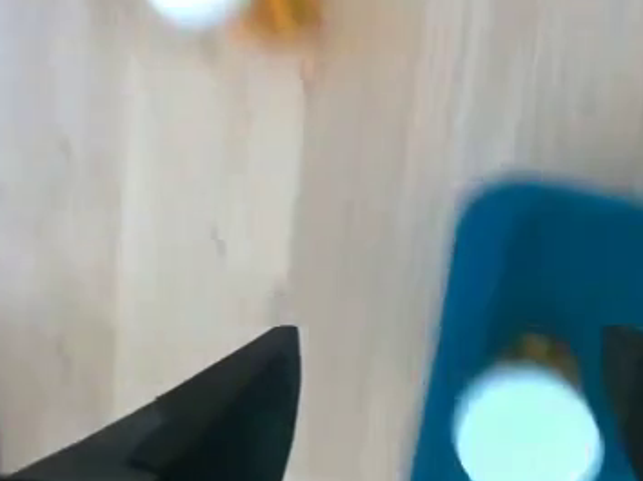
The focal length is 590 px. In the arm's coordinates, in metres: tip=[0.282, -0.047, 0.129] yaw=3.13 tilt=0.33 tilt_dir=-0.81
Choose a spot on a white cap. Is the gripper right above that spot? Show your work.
White cap: pixel (527, 438)
Spot straight below the gripper: (502, 261)
Error right in the picture ≈ 0.013 m
Error up in the picture ≈ -0.045 m
Picture right, in the arm's axes = (cos(yaw), sin(yaw)) = (cos(3.13), sin(3.13)) = (-1.000, 0.012)
Picture up, in the arm's axes = (-sin(yaw), cos(yaw)) = (-0.012, -1.000)
Move = error right · picture right + error up · picture up = 0.013 · (-1.000, 0.012) + (-0.045) · (-0.012, -1.000) = (-0.012, 0.045) m
Target = tip + move = (0.282, -0.047) + (-0.012, 0.045) = (0.270, -0.002) m
Length of the move = √((-0.012)² + 0.045²) = 0.047 m
Lined up (within 0.02 m)? 0.047 ≥ 0.02, so no
